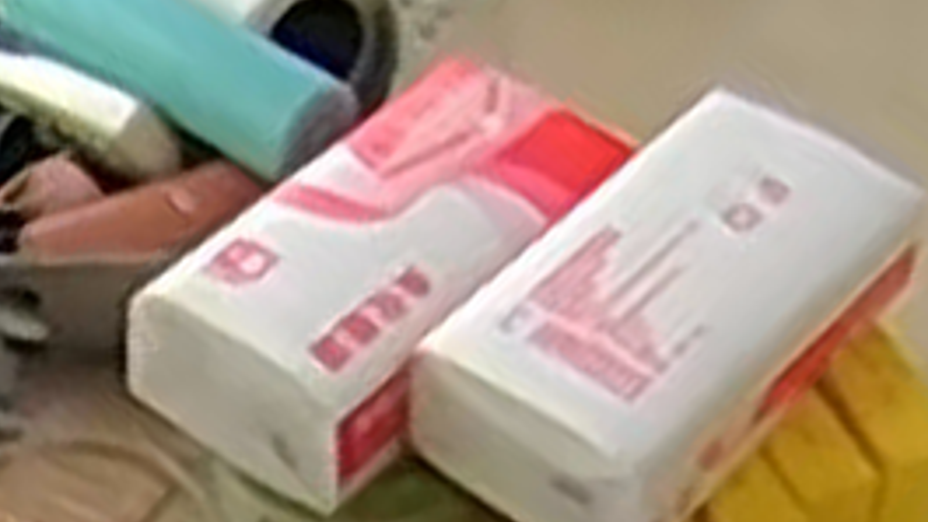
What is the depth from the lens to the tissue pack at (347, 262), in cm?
95.8
